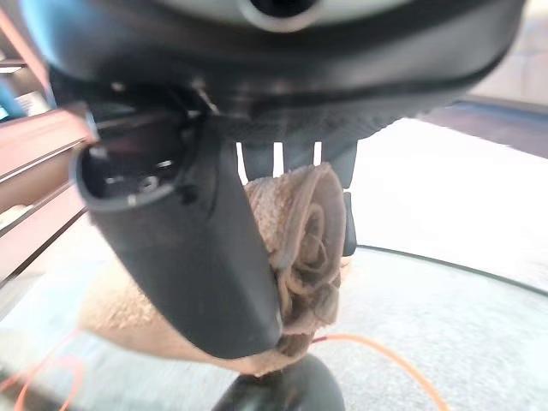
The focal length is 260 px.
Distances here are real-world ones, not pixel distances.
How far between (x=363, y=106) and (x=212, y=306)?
0.056 metres

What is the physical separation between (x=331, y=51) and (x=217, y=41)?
0.064ft

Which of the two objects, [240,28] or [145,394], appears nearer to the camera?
[240,28]

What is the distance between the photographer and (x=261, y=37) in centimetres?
4.3

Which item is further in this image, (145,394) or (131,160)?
(145,394)

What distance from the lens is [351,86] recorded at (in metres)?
0.049

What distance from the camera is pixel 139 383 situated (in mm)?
171

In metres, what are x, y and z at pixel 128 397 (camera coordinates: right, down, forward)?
(-0.094, 0.119, 0.165)

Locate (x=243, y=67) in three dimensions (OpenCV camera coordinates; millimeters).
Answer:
(-6, -26, 46)

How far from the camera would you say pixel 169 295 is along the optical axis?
5.7cm

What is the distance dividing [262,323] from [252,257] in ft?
0.062

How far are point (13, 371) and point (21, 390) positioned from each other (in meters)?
0.036

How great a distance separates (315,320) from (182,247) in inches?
2.05

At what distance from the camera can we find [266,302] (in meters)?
0.068

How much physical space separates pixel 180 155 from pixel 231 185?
1.2cm

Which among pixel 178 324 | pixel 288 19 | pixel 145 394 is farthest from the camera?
pixel 145 394

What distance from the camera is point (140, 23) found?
0.040 metres

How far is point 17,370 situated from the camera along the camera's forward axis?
8.56 inches

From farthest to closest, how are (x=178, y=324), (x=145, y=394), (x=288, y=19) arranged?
(x=145, y=394)
(x=178, y=324)
(x=288, y=19)

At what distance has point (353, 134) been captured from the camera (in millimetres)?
70

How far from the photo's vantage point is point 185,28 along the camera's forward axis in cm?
4.1

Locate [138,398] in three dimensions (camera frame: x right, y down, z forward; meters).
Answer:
(-0.086, 0.118, 0.162)

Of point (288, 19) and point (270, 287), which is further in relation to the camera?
point (270, 287)
